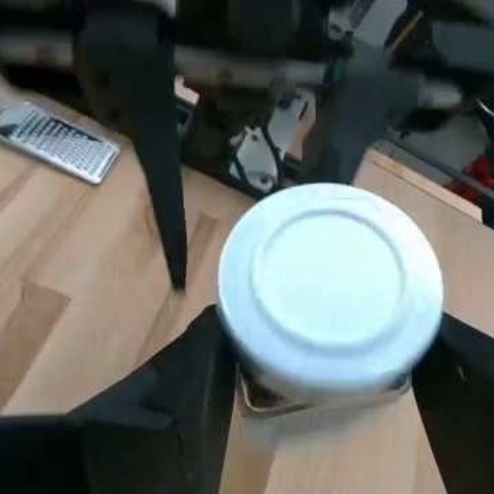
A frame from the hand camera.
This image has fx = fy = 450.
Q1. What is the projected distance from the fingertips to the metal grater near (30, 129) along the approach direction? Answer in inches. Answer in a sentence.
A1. The remaining forward travel before the fingers are even with the metal grater near (30, 129) is 14.3 inches.

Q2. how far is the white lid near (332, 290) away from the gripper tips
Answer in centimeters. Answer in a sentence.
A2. Distance from the claw tips to the white lid near (332, 290) is estimated at 2.9 centimeters.

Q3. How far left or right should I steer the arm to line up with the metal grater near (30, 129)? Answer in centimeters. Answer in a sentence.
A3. Measured sideways from the fingers, the position of the metal grater near (30, 129) is 26.3 centimeters left.

